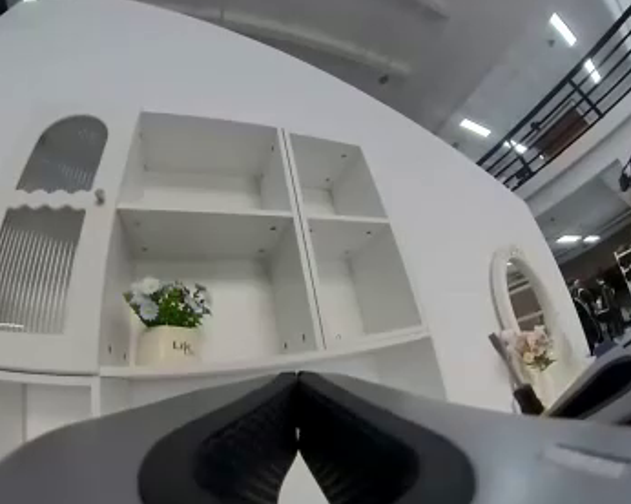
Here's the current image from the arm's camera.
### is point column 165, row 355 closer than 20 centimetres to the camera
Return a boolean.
False

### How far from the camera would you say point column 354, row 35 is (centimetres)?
395 centimetres.

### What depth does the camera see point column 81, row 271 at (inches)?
15 inches.

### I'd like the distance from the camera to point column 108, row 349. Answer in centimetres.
39 centimetres.

